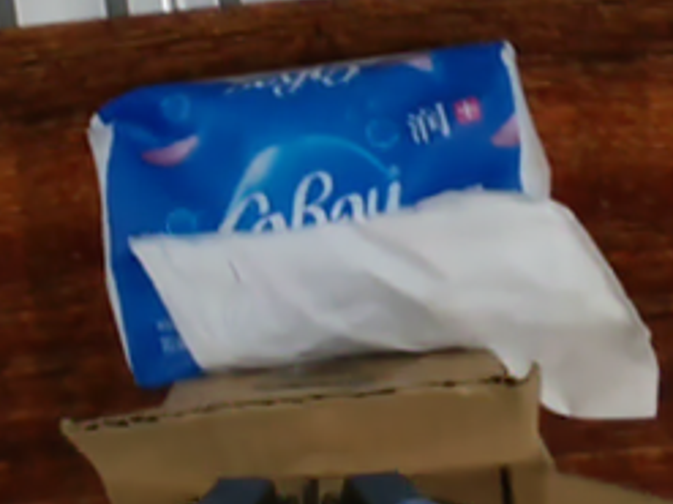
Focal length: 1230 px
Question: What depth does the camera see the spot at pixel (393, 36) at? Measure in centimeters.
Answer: 42.9 cm.

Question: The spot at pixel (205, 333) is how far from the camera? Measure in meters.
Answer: That's 0.402 m.

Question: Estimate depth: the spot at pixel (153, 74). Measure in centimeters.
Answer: Approximately 43.3 cm.

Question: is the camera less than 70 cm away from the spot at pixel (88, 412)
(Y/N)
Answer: Y

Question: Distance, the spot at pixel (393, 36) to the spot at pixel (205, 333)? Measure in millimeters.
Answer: Roughly 123 mm.

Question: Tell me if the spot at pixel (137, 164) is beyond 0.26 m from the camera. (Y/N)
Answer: Y

